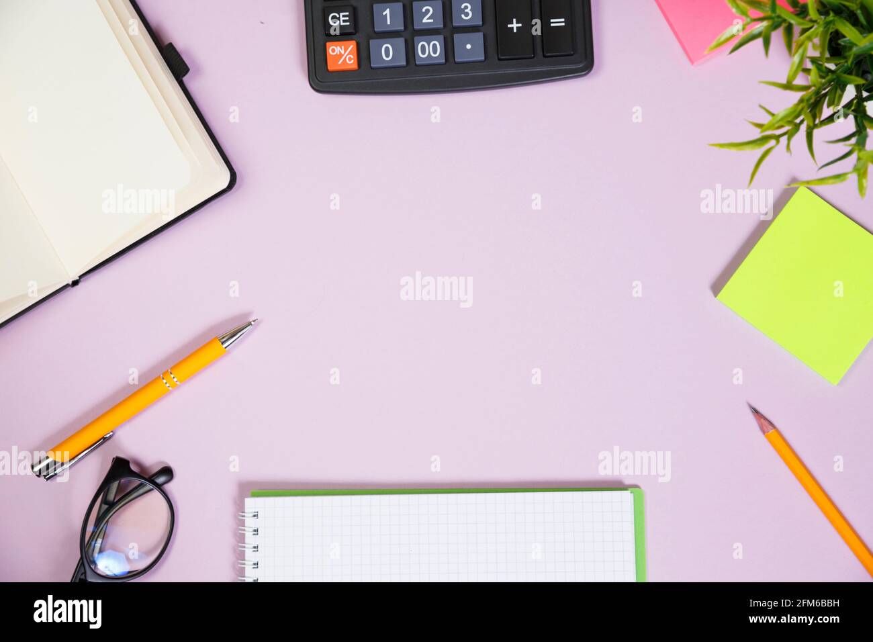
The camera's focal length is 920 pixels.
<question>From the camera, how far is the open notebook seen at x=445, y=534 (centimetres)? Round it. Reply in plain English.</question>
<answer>The camera sees the open notebook seen at x=445, y=534 at a depth of 48 centimetres.</answer>
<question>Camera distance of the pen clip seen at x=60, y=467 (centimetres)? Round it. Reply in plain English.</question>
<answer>The pen clip seen at x=60, y=467 sits 48 centimetres from the camera.</answer>
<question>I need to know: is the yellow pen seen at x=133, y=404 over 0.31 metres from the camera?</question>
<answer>Yes</answer>
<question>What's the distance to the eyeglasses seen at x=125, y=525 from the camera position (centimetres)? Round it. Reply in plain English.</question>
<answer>Relative to the camera, the eyeglasses seen at x=125, y=525 sits at a depth of 49 centimetres.</answer>
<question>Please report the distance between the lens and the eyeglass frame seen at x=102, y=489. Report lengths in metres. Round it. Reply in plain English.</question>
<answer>The depth of the eyeglass frame seen at x=102, y=489 is 0.48 metres.</answer>
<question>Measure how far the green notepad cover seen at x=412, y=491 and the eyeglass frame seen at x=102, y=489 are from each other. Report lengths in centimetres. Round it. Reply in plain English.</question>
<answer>The Euclidean distance from the green notepad cover seen at x=412, y=491 to the eyeglass frame seen at x=102, y=489 measures 16 centimetres.</answer>
